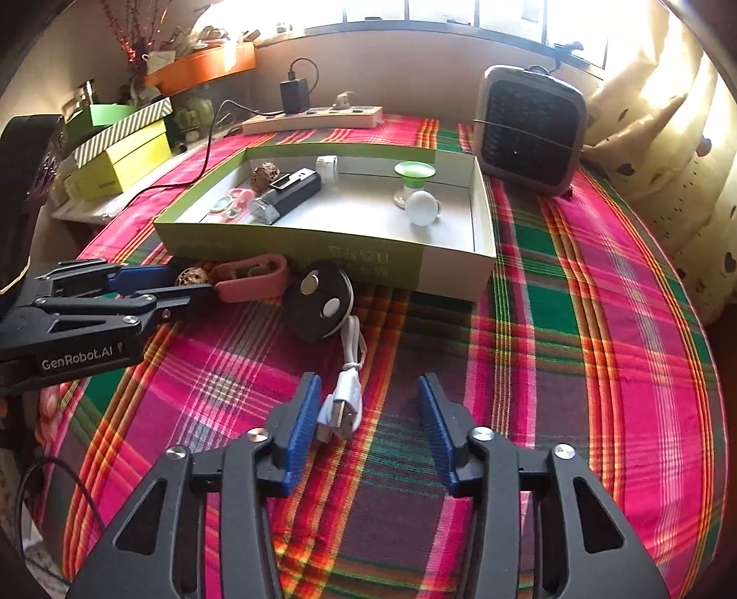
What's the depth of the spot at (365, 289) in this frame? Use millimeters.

around 165 millimeters

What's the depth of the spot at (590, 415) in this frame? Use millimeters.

around 108 millimeters

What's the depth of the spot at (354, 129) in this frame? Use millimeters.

around 383 millimeters

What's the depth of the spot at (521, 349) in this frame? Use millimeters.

around 136 millimeters

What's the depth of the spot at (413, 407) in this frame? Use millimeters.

around 121 millimeters

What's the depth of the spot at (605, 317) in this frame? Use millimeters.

around 146 millimeters

